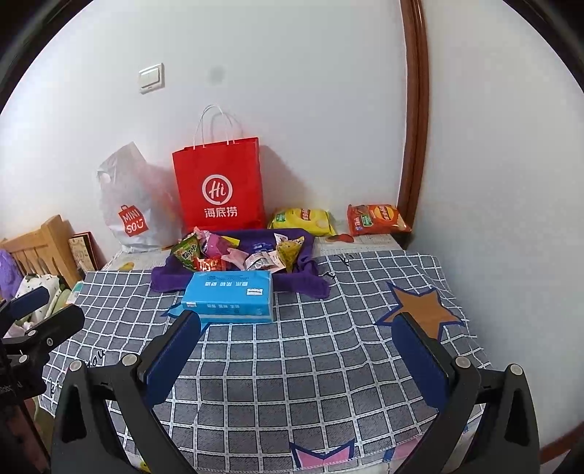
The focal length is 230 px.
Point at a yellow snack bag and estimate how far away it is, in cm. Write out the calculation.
Pixel: (315, 221)
Opposite edges: (271, 220), (330, 223)
Span in pixels = √((330 - 271)² + (223 - 220)²) = 59 px
Actual span ≈ 16.8 cm
Distance = focal length · actual span / span in pixels = 230 · 16.8 / 59 = 65.5 cm
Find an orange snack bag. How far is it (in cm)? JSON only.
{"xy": [365, 218], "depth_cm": 65.3}
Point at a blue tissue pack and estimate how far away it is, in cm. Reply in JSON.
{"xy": [222, 296], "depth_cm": 35.1}
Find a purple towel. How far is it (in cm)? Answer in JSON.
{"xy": [171, 277], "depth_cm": 42.1}
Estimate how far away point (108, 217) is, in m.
0.504
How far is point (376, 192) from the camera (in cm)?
69.8
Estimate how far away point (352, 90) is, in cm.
51.8
